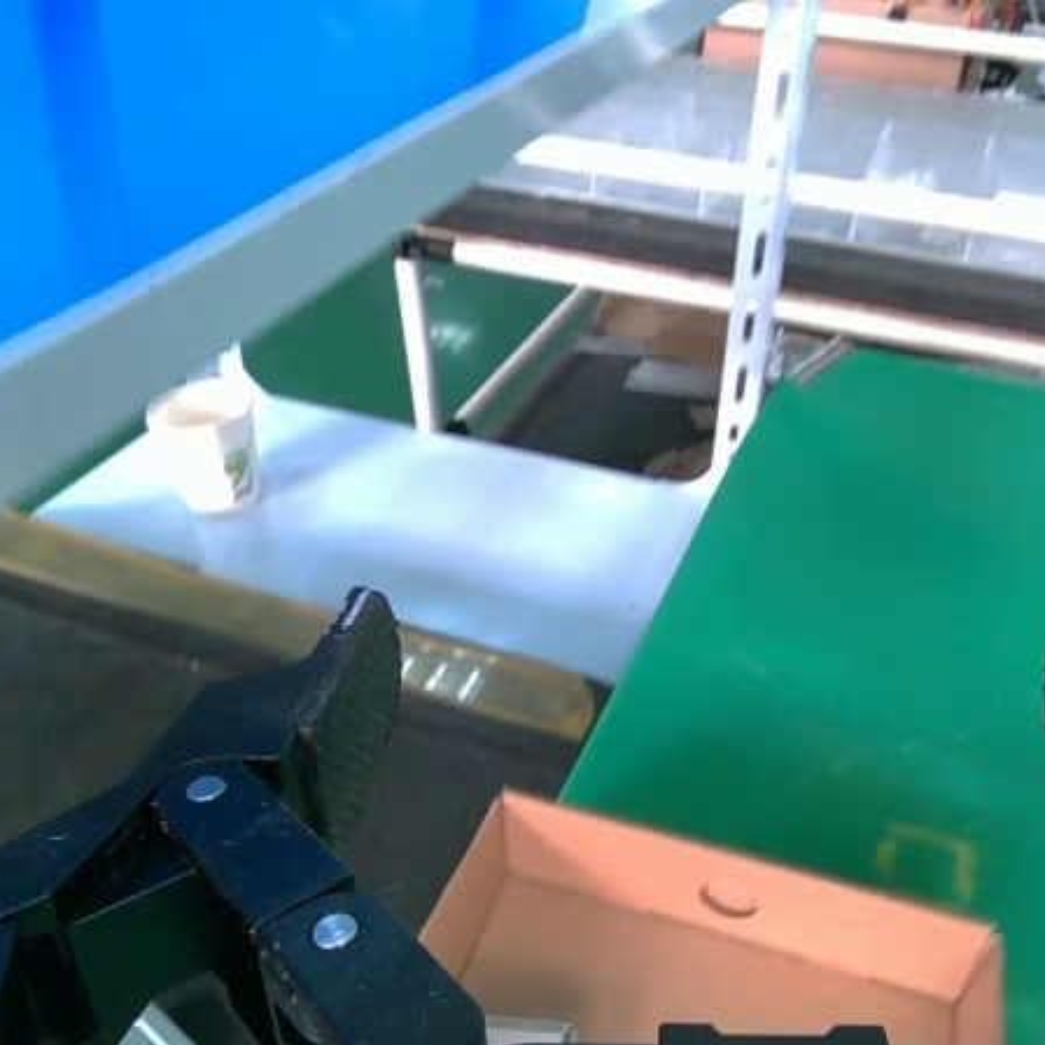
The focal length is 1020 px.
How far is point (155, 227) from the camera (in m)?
0.164
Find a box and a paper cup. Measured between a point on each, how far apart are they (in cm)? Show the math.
Box: at (710, 934), depth ≈ 38.8 cm
Paper cup: at (208, 444), depth ≈ 75.1 cm
Difference in the image plane ≈ 42.8 cm
Depth difference = 75.1 - 38.8 = 36.3 cm
Total distance = sqrt(difference in the image plane^2 + depth difference^2) = sqrt(42.8^2 + 36.3^2) = 56.1 cm
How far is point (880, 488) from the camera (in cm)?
63.1
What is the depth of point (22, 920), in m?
0.091
